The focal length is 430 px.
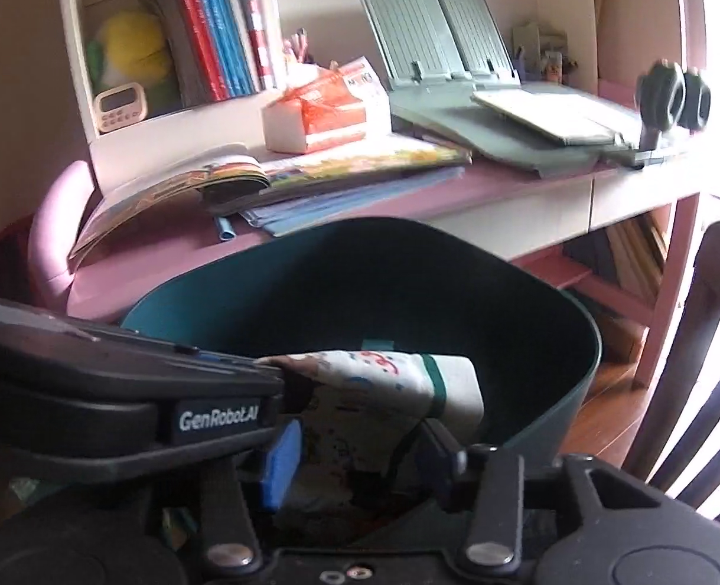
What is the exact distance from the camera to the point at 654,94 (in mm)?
357

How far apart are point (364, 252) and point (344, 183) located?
79mm

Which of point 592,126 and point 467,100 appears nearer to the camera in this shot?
point 592,126

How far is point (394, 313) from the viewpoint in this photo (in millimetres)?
351

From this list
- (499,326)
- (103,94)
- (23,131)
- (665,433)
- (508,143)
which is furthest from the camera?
(23,131)

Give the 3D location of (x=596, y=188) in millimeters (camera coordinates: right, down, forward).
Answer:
(292, -134, 481)

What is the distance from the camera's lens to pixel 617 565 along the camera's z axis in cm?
4.6

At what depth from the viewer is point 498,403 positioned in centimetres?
28.1

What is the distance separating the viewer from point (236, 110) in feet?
1.935

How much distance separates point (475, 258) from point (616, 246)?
3.385ft

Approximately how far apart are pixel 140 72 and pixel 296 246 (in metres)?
0.469

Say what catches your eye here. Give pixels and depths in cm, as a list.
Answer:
- bookshelf (75,42): 44.8 cm
- pink desk (146,273): 30.6 cm

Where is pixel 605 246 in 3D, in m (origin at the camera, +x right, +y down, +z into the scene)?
(0.703, -0.143, 1.119)

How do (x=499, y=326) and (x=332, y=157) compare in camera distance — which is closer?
(x=499, y=326)

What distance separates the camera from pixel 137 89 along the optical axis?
21.14 inches

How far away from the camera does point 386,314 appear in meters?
0.355

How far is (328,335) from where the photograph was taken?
14.18 inches

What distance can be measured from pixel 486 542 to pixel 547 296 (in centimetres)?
20.5
